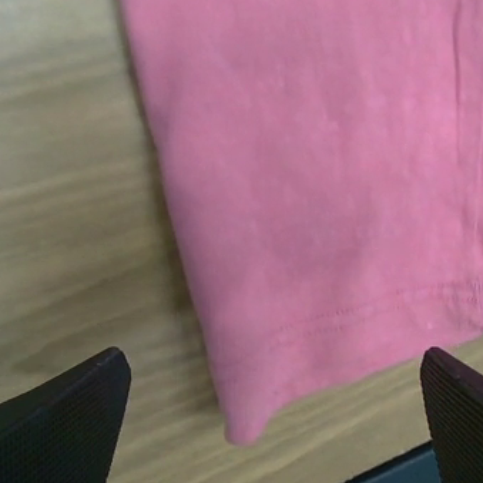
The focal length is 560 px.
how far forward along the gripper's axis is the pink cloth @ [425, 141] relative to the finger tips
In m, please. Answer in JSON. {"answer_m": 0.101}
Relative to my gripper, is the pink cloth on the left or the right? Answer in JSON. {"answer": "right"}
